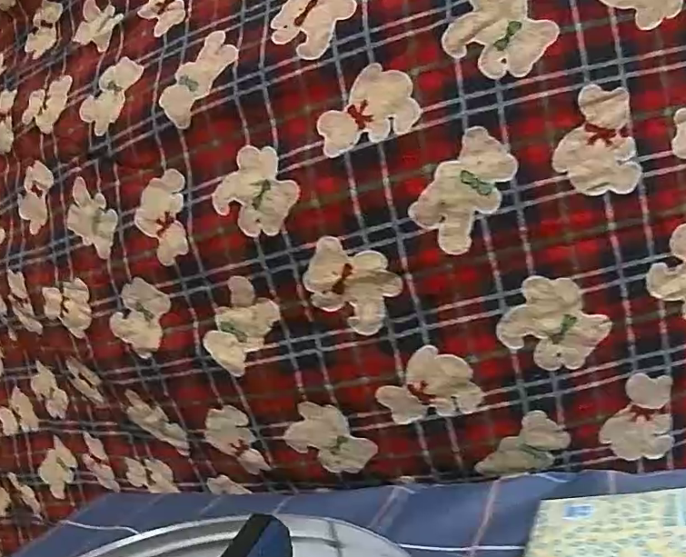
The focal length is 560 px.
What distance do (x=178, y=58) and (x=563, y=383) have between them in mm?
416

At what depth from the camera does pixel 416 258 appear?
389 mm

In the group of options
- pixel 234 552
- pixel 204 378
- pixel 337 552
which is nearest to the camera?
pixel 234 552

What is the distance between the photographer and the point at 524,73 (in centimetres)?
34.2

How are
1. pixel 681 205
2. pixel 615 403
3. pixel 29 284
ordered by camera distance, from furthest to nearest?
pixel 29 284 → pixel 615 403 → pixel 681 205

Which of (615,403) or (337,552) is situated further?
(615,403)

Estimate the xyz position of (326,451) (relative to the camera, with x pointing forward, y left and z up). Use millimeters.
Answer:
(450, 17, -141)

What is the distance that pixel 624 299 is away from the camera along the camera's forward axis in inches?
13.65

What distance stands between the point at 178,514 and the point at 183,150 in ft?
1.059

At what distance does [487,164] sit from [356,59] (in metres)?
0.123

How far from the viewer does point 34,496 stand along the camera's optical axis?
0.655 meters

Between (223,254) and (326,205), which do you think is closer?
(326,205)

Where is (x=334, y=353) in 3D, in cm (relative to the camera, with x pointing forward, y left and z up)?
(42.5, 0.7, -5.6)

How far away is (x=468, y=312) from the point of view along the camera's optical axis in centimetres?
38.5

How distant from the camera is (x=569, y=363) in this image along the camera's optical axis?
36.7cm

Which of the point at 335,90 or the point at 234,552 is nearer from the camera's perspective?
the point at 234,552

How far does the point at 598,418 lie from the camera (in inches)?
14.56

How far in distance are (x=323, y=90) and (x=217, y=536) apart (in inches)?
12.10

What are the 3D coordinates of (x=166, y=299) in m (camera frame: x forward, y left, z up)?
(0.478, 0.157, -0.014)

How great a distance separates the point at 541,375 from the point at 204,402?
0.954ft

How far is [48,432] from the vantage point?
63.9cm

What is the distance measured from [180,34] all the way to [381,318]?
1.025 ft

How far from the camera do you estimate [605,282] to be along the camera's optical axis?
1.146 feet
